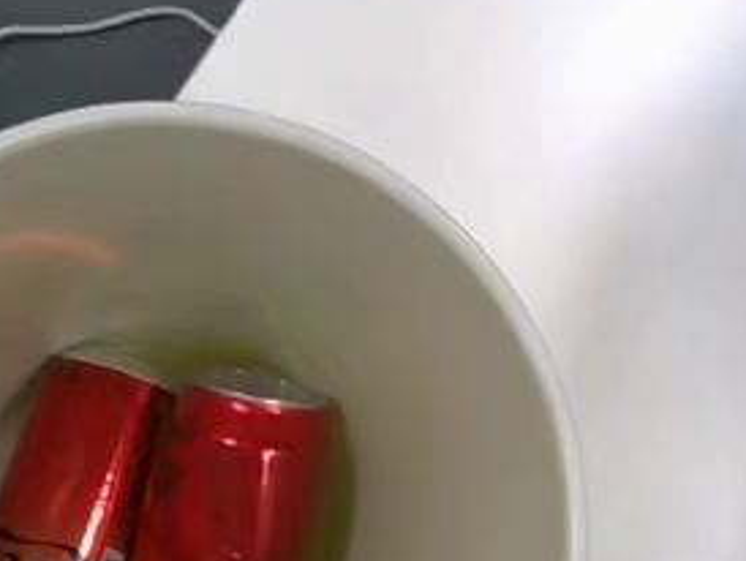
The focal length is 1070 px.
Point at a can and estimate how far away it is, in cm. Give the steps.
Position in the image: (230, 513)
Edge pixels: (139, 524), (307, 558)
Span in the image = √((307 - 139)² + (558 - 524)²) = 171 px
Real span ≈ 6.4 cm
Depth = focal length · real span / span in the image = 1070 · 6.4 / 171 = 40.0 cm
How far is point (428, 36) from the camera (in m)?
0.583
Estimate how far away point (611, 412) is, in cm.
55.2
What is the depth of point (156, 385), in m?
0.428
